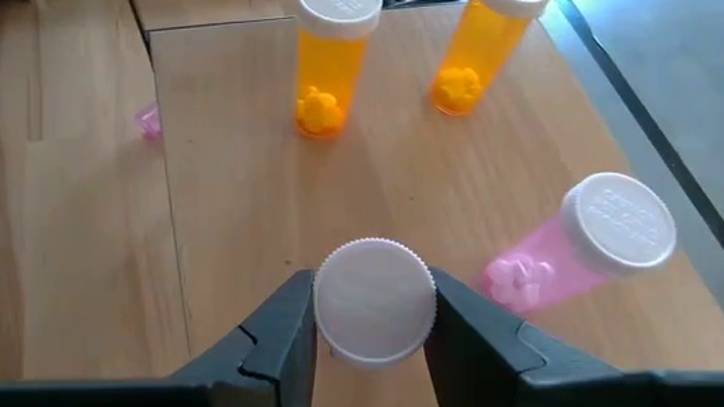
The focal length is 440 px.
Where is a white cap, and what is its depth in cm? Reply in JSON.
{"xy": [373, 287], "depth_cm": 9.0}
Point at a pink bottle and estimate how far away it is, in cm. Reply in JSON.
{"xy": [607, 238], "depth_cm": 10.7}
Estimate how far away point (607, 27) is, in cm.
183.3
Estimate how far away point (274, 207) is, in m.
0.167
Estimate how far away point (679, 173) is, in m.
1.529
